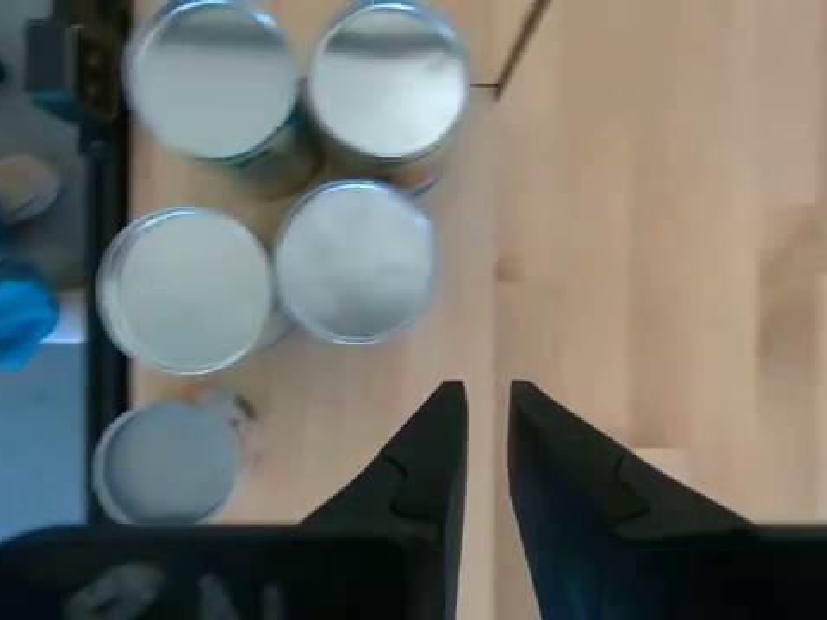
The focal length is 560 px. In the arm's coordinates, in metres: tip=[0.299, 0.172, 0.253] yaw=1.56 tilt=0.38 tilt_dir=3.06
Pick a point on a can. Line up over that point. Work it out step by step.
Can: at (386, 85)
Going straight down, the gripper lands at: (450, 348)
Error right in the image ≈ -0.032 m
Error up in the image ≈ 0.115 m
Image right, in the arm's axes = (cos(yaw), sin(yaw)) = (cos(1.56), sin(1.56)) = (0.011, 1.000)
Image up, in the arm's axes = (-sin(yaw), cos(yaw)) = (-1.000, 0.011)
Move = error right · image right + error up · image up = -0.032 · (0.011, 1.000) + 0.115 · (-1.000, 0.011) = (-0.115, -0.031) m
New position = tip + move = (0.299, 0.172) + (-0.115, -0.031) = (0.184, 0.141) m
Distance to move = √((-0.115)² + (-0.031)²) = 0.119 m
Lined up to begin with (within 0.02 m)? 0.119 ≥ 0.02, so no
